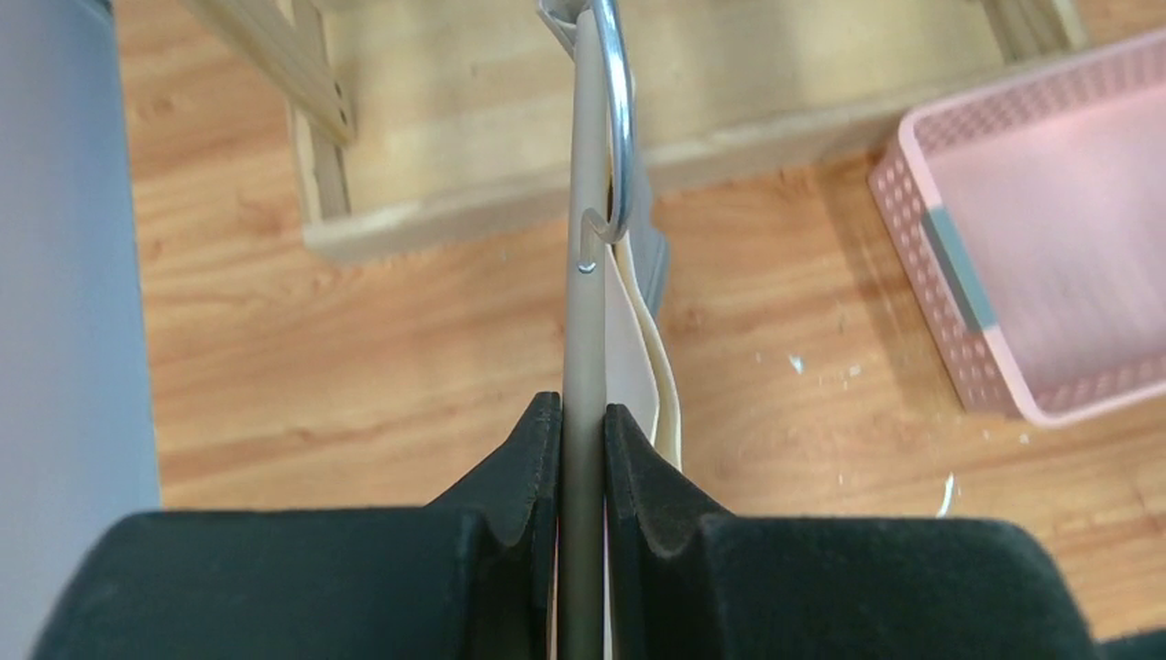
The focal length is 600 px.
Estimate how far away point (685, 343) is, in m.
0.44
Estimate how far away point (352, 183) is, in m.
0.46
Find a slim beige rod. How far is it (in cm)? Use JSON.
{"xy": [585, 385], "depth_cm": 13.7}
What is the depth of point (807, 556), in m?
0.03
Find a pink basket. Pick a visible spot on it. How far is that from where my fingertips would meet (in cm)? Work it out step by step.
Where the fingertips would meet: at (590, 410), depth: about 14.9 cm
Pink basket: at (1018, 179), depth: about 44.5 cm
Ahead = object depth - fingertip depth = 44.5 - 14.9 = 29.6 cm
Right of the fingertips: about 32.3 cm
Down from the fingertips: about -13.7 cm
Distance = sqrt(ahead^2 + right^2 + down^2) = sqrt(29.6^2 + 32.3^2 + (-13.7)^2) = 45.9 cm
